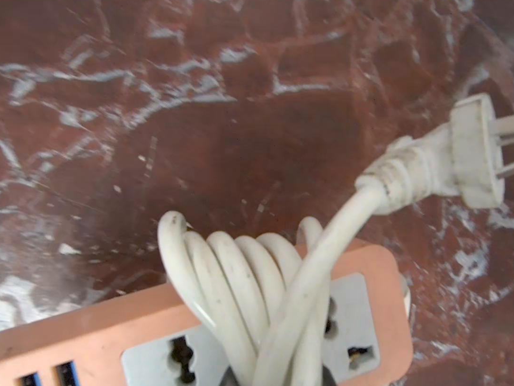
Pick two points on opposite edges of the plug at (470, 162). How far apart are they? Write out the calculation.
Actual size ≈ 2.8 cm
Edge pixels: (446, 123), (497, 205)
Size in pixels = √((497 − 446)² + (205 − 123)²) = 97 px
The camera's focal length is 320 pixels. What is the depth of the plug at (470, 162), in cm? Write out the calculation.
Depth = focal length × actual size / size in pixels = 320 × 2.8 / 97 = 9.2 cm
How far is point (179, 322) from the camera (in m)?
0.10
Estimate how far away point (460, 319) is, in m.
0.21
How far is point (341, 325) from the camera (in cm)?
10.2
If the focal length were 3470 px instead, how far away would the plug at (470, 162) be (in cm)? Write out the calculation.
Depth = focal length × actual size / size in pixels = 3470 × 2.8 / 97 = 100.2 cm
